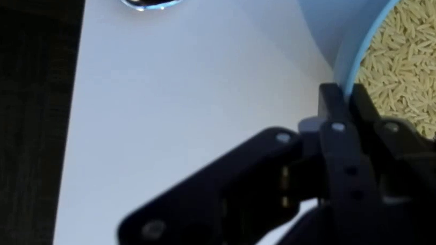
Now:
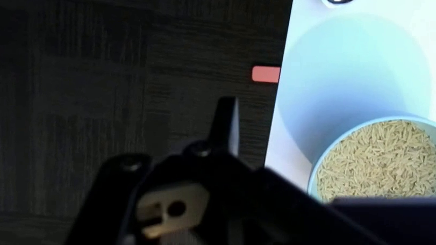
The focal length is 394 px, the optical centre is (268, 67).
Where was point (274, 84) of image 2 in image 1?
hidden
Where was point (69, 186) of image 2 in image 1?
out of view
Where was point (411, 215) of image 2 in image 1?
on the gripper
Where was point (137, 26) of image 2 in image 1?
[36, 35]
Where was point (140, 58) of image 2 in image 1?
[39, 74]
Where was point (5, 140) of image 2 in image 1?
out of view
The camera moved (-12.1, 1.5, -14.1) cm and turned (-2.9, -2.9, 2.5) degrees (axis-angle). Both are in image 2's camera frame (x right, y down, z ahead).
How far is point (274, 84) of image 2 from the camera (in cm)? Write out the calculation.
Match in image 1: hidden, so can't triangulate
Estimated depth ≈ 105.0 cm
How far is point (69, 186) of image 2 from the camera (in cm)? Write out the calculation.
Match in image 1: out of view, so can't triangulate
Estimated depth ≈ 108.5 cm
